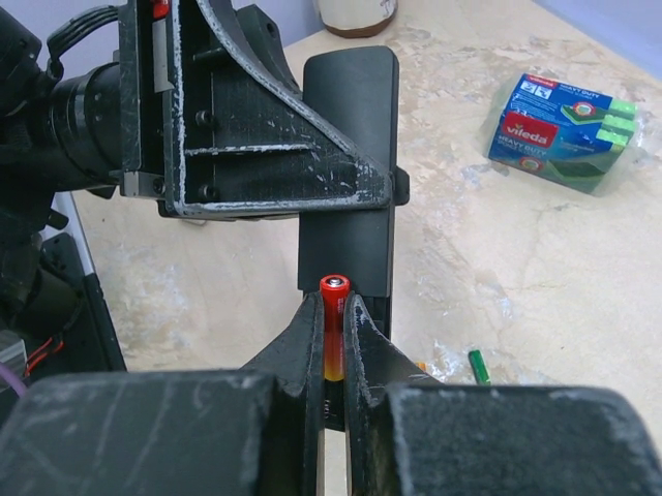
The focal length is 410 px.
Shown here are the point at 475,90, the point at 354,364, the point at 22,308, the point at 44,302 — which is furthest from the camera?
the point at 475,90

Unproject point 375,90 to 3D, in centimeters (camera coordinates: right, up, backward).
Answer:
(1.4, 6.1, -15.1)

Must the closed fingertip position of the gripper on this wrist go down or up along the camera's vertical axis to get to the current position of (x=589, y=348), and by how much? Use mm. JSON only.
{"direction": "down", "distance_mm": 67}

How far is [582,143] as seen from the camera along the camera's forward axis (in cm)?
38.6

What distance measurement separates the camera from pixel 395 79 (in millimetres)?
150

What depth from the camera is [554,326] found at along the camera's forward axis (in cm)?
37.3

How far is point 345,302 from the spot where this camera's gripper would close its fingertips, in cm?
1.6

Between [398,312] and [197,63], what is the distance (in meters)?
0.292

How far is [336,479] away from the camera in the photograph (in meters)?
0.333

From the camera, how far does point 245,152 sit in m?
0.155

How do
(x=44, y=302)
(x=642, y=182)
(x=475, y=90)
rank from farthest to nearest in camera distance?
1. (x=475, y=90)
2. (x=642, y=182)
3. (x=44, y=302)

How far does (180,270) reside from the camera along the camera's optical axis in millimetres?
442

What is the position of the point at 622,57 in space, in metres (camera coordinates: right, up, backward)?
(0.370, 0.258, -0.525)

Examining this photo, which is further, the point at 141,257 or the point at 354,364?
the point at 141,257

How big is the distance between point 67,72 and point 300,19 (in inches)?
13.16

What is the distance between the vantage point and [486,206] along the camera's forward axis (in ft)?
1.444

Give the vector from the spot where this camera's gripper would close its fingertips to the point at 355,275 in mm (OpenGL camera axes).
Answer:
(8, 10, -6)

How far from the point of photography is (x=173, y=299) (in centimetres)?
42.7

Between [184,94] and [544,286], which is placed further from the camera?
[544,286]

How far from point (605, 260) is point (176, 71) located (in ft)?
1.354

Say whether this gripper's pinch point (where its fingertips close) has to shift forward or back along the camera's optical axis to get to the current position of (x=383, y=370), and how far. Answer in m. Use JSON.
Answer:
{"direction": "back", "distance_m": 0.069}

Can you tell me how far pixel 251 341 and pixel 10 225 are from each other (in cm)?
22.2

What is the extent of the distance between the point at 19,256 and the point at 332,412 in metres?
0.320

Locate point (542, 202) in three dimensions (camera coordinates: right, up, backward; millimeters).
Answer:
(219, 56, -435)

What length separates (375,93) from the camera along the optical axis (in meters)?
0.151

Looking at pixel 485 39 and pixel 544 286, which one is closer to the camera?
pixel 544 286

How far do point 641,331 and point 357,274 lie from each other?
343mm
